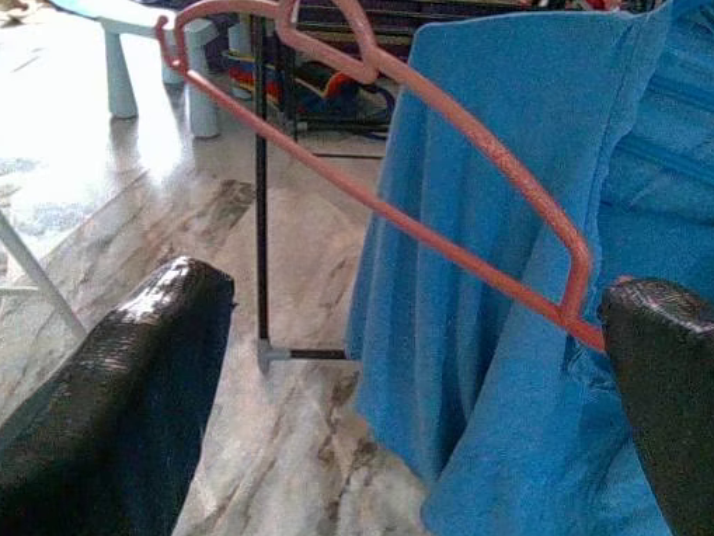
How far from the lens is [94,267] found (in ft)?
3.823

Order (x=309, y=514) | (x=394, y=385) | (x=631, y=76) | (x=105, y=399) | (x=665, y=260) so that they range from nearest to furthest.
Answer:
(x=105, y=399) < (x=631, y=76) < (x=665, y=260) < (x=394, y=385) < (x=309, y=514)

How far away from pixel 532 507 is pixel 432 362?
0.506ft

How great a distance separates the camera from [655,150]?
1.098 feet

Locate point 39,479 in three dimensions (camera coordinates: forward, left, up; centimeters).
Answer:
(5.6, 3.1, -2.0)

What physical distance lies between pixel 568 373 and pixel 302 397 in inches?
24.42

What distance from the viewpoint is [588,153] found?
1.153ft

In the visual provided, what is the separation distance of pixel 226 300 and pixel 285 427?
885mm

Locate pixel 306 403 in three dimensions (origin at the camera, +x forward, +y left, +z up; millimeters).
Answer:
(976, 87, -230)

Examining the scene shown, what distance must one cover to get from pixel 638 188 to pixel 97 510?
0.360 metres

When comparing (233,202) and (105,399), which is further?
(233,202)

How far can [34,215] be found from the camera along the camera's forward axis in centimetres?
126.2

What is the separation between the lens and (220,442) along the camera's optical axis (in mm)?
915

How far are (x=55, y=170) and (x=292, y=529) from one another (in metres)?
1.040

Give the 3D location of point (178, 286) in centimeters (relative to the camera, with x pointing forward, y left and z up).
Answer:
(8.4, 2.6, -0.3)

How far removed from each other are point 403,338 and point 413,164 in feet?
0.589

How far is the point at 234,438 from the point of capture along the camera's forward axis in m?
0.923

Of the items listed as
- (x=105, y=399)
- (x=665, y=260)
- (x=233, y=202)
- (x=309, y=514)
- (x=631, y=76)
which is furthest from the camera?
(x=233, y=202)

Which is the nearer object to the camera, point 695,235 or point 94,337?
point 94,337

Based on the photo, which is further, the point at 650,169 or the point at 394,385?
the point at 394,385

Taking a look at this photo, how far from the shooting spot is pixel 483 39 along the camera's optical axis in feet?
1.199

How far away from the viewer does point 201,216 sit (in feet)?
4.251

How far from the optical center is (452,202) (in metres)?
0.453
